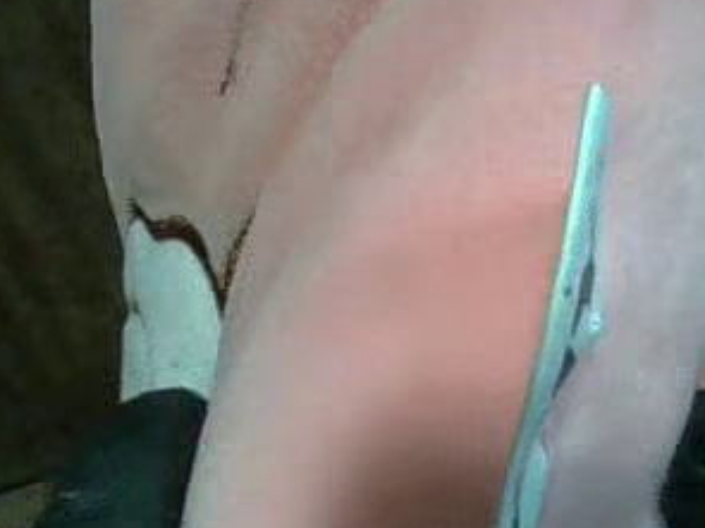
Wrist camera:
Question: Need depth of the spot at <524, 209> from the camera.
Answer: about 6.9 cm

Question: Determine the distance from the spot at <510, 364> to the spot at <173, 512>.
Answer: about 2.7 cm

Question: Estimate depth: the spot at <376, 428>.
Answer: about 6.7 cm

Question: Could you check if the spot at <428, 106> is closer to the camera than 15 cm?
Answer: yes

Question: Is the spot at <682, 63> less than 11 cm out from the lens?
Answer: yes

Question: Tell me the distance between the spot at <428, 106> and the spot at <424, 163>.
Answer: about 0.5 cm

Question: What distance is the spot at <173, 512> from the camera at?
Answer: about 7.1 cm

